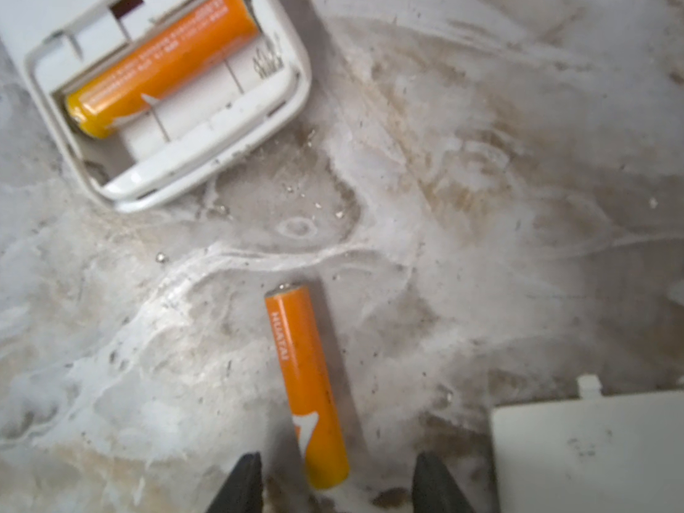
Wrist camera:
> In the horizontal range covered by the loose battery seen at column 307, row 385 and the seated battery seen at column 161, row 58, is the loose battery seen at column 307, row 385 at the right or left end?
right
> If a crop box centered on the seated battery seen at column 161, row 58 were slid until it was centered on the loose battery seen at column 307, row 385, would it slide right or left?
right
